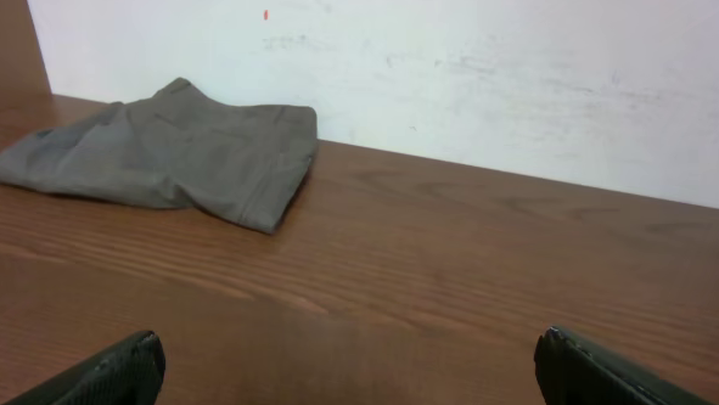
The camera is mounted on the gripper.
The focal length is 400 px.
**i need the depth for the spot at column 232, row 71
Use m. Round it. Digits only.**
0.58

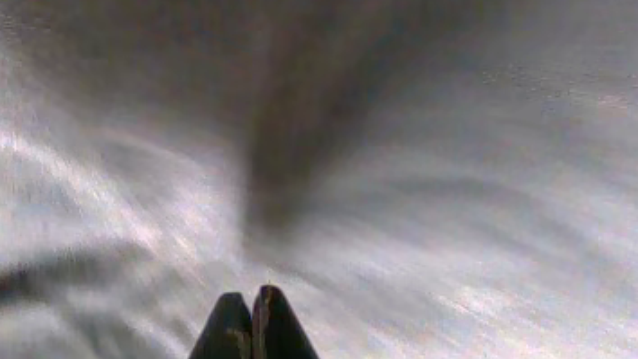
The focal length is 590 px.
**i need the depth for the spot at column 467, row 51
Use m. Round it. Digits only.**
0.09

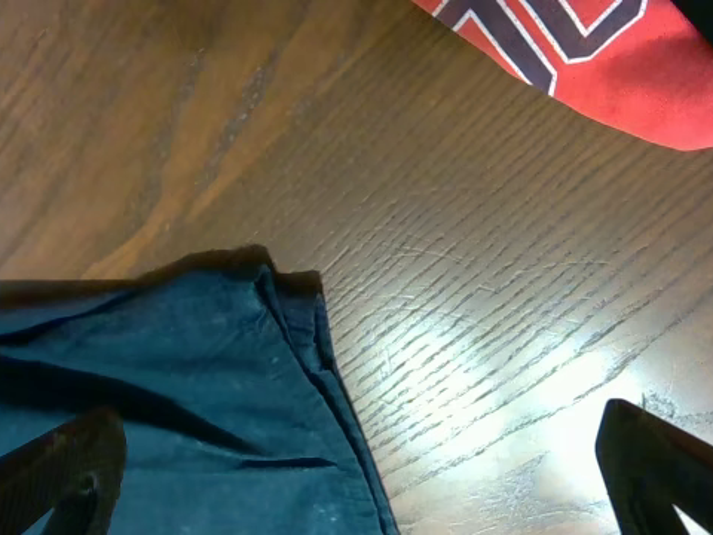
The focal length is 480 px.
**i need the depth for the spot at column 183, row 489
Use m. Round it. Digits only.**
0.25

